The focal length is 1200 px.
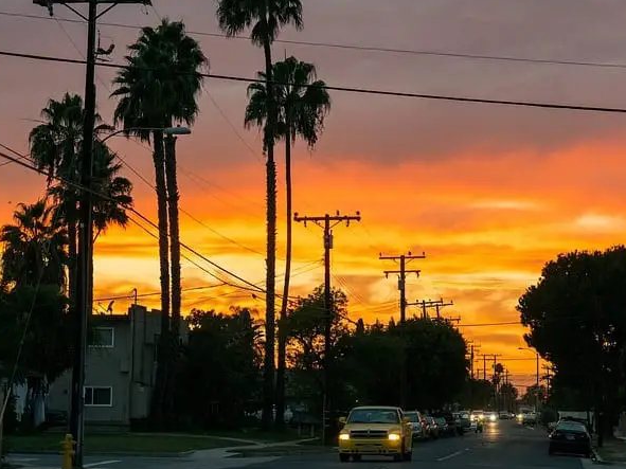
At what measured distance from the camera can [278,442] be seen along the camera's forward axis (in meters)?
56.2

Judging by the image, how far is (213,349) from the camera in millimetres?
65470

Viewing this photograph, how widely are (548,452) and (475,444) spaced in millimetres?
11140

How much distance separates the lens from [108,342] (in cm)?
6738

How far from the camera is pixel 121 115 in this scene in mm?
53675

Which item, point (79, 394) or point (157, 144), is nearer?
point (79, 394)

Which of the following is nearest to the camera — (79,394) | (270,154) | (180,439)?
(79,394)

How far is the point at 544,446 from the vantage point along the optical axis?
211ft

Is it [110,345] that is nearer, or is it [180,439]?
[180,439]

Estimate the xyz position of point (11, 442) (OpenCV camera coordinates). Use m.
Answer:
(-11.39, 7.84, 45.61)

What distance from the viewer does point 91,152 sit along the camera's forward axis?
107 feet

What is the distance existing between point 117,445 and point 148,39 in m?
19.7

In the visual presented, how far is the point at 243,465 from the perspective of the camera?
37260 mm

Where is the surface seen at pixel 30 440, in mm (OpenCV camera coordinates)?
(-11137, 8134, 47581)

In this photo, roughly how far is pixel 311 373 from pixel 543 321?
19.3m

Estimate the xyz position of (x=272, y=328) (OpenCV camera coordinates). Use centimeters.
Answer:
(-201, 472, 6021)

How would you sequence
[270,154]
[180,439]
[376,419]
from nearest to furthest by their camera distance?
[376,419] → [180,439] → [270,154]

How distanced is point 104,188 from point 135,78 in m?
5.05

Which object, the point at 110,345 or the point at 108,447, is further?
the point at 110,345

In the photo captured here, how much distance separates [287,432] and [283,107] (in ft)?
57.6

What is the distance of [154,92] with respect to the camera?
52.3 m

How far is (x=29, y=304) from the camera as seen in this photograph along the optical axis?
49.1 m

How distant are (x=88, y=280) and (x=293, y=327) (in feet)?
106
